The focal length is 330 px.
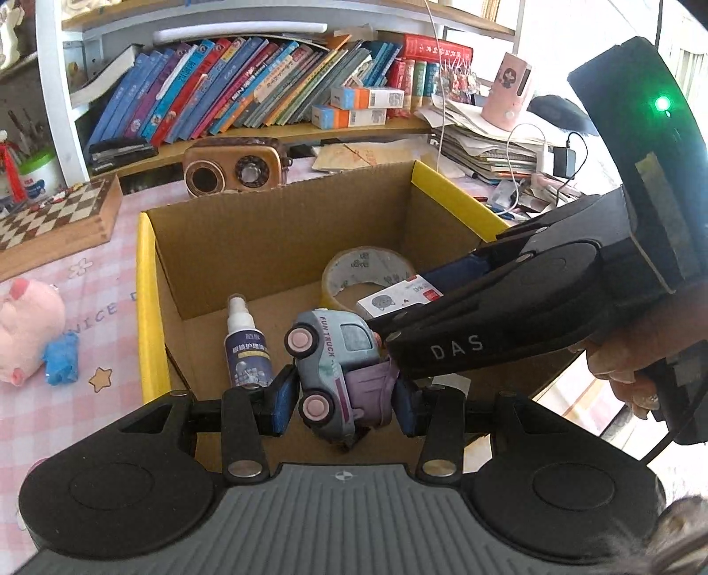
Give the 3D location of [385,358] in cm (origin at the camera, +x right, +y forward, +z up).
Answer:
(1.8, 13.8, -2.7)

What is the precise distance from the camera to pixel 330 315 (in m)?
0.141

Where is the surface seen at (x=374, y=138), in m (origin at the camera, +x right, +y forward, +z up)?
(0.068, 0.635, 0.325)

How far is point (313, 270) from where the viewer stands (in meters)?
0.314

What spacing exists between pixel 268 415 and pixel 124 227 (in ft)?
1.414

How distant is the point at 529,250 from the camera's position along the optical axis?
0.126 metres

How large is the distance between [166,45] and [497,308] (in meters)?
0.640

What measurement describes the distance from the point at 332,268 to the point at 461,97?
625 millimetres

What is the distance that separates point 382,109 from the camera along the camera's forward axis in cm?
60.0

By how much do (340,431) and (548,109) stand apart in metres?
1.394

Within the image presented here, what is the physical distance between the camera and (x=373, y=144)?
604mm

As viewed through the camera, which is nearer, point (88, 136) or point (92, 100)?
point (92, 100)

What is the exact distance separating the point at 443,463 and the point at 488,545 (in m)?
0.024

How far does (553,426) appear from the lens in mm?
69

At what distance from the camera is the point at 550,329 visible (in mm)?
82

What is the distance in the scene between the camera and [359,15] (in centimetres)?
55.0

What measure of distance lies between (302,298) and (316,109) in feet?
1.475

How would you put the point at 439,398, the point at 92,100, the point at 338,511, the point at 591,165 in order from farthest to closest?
1. the point at 591,165
2. the point at 92,100
3. the point at 439,398
4. the point at 338,511

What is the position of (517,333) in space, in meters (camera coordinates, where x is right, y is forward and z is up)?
(0.053, 0.089, -0.012)

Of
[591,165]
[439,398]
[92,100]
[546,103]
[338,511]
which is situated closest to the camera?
[338,511]

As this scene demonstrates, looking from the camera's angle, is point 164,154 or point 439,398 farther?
point 164,154

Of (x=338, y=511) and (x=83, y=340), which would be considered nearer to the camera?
(x=338, y=511)

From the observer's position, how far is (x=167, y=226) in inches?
8.43
